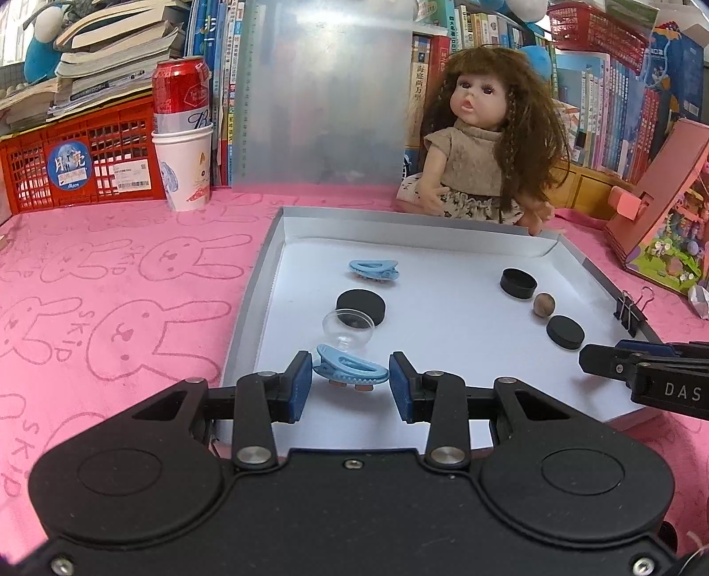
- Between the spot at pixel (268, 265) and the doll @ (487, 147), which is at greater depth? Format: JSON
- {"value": "doll @ (487, 147)"}
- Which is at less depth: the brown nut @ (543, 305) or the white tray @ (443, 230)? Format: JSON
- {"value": "brown nut"}
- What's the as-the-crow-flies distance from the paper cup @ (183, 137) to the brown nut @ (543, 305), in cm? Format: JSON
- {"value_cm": 38.6}
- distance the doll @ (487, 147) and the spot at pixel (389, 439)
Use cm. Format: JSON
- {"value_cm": 32.7}
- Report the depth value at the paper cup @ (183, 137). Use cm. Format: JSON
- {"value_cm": 30.2}
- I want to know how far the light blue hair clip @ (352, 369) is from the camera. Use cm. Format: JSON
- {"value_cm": 15.6}
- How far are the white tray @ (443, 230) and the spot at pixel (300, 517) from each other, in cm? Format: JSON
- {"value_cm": 29.2}
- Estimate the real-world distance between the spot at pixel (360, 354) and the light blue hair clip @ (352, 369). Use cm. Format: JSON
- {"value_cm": 4.0}
